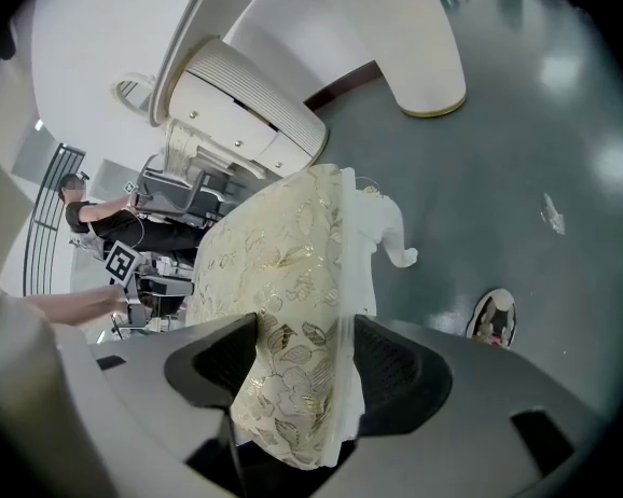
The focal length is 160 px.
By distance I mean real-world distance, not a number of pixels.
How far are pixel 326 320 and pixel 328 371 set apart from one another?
30mm

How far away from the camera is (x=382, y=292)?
1.462ft

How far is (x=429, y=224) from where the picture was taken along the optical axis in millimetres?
399

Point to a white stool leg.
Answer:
(395, 234)

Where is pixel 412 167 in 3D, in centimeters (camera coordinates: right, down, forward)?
(33.6, -26.2, 45.4)

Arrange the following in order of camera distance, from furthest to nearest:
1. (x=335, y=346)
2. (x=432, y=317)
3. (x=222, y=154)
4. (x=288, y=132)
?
(x=222, y=154)
(x=288, y=132)
(x=432, y=317)
(x=335, y=346)

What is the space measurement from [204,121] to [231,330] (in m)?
0.777

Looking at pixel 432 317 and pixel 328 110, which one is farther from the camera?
pixel 328 110

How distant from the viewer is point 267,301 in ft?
0.343

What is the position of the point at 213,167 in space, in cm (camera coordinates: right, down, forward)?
(-120.7, -99.5, 168.2)

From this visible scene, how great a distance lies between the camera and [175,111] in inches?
15.41

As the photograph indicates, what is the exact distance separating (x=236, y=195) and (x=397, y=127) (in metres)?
1.491

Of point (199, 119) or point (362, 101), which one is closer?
point (199, 119)

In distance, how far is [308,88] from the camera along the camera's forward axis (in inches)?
29.65

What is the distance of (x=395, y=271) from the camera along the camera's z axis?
0.436 metres

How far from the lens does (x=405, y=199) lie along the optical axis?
456 mm

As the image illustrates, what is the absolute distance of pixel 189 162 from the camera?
1.033 m

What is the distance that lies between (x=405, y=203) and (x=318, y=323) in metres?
0.498
